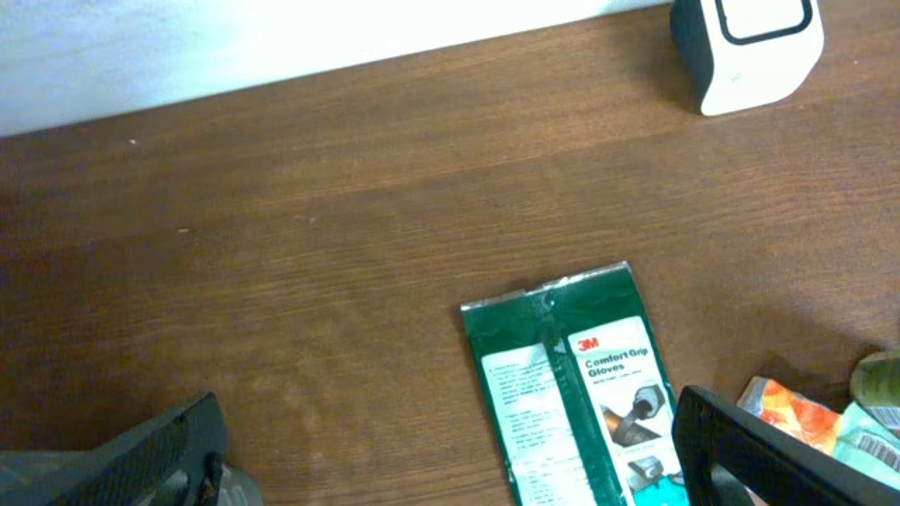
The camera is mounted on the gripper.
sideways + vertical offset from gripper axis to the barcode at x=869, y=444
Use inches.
right by 11.1 in / down by 6.9 in
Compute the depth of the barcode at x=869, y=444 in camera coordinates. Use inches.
11.9 in
